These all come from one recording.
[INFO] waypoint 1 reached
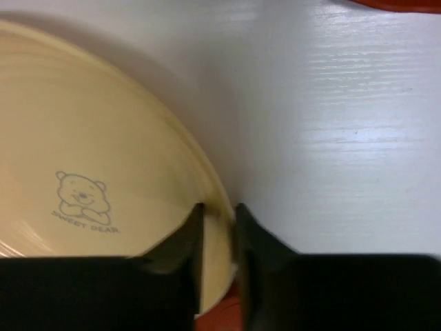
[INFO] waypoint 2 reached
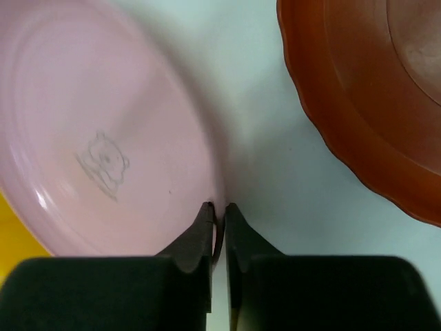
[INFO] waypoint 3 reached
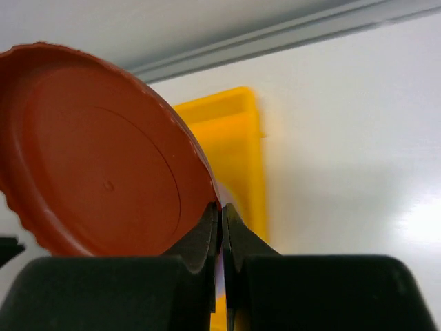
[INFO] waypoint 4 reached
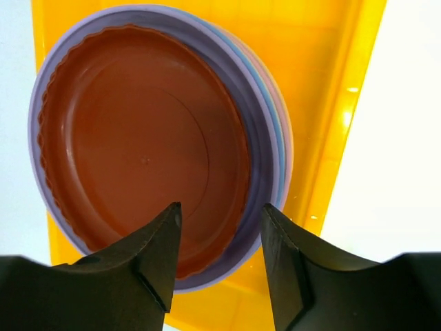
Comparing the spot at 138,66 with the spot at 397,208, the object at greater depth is the spot at 397,208.
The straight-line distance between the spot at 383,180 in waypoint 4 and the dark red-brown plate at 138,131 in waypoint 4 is 7.6 inches.
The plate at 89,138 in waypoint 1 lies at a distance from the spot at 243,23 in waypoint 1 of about 3.5 inches.
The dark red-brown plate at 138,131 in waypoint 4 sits 7.8 inches from the camera.
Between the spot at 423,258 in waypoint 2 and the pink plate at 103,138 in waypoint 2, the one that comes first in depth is the spot at 423,258 in waypoint 2.
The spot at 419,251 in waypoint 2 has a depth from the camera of 4.4 inches.
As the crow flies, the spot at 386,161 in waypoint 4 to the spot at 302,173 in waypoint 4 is 2.5 inches.
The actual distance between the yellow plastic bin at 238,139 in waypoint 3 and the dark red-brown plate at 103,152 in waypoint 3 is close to 11.7 inches.
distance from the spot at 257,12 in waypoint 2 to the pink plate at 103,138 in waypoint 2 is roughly 4.4 inches
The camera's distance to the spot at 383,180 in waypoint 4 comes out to 8.4 inches.
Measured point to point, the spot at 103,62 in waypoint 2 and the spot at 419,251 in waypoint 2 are 6.9 inches apart.
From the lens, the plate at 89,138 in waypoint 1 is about 5.2 inches away.
